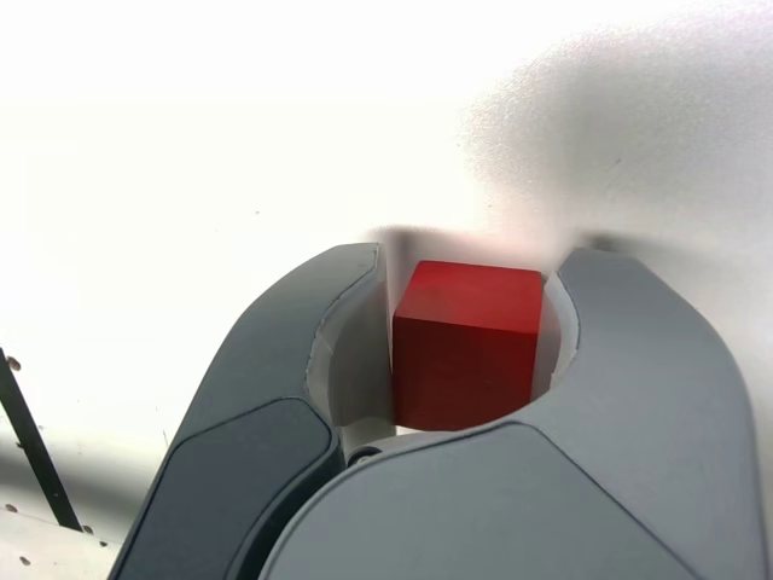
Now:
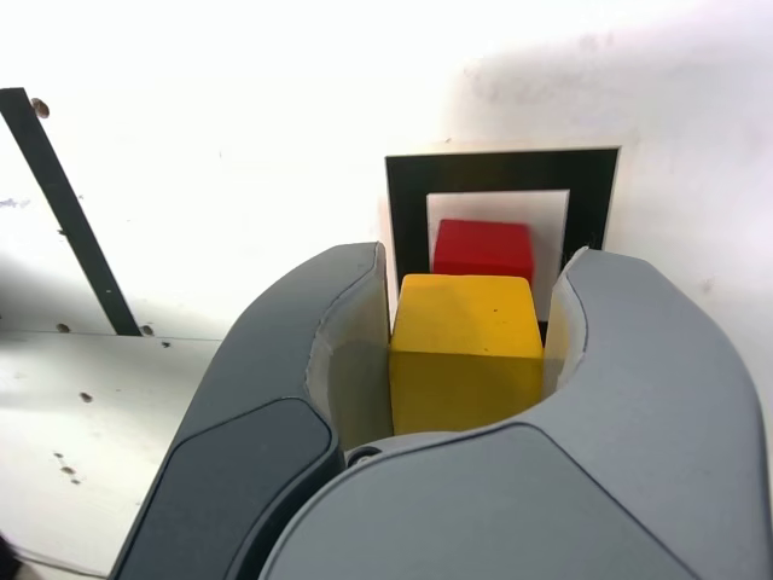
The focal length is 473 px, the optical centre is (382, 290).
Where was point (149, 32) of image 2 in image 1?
[110, 343]
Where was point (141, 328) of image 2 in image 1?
[82, 525]
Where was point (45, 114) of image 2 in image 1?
[16, 368]
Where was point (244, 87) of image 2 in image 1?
[187, 398]
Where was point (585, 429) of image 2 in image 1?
on the gripper
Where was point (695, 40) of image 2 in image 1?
hidden
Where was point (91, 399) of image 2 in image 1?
[29, 563]
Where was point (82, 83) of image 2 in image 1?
[51, 358]
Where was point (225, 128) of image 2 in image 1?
[168, 419]
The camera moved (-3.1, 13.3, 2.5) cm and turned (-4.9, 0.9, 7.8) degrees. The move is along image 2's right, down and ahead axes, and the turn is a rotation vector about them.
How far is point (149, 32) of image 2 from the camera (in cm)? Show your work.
Match in image 1: (110, 343)
Lens distortion: small
Without the rotation = (110, 343) rotated by (4.9, -0.9, -7.8) degrees = (110, 340)
Shift in y = 340 - 32 = 308 px
Pixels from centre = 340 - 290 = 50 px
Depth = (focal length * move down - pixels from centre * move ahead) / shift = (473 * 13.3 - 50 * 2.5) / 308 = (6290.9 - 125) / 308 = 6165.9 / 308 = 20.0 cm
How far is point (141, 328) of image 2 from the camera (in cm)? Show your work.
Match in image 1: (82, 525)
Lens distortion: small
Without the rotation = (82, 525) rotated by (4.9, -0.9, -7.8) degrees = (115, 516)
Shift in y = 516 - 328 = 188 px
Pixels from centre = 516 - 290 = 226 px
Depth = (focal length * move down - pixels from centre * move ahead) / shift = (473 * 13.3 - 226 * 2.5) / 188 = (6290.9 - 565) / 188 = 5725.9 / 188 = 30.5 cm
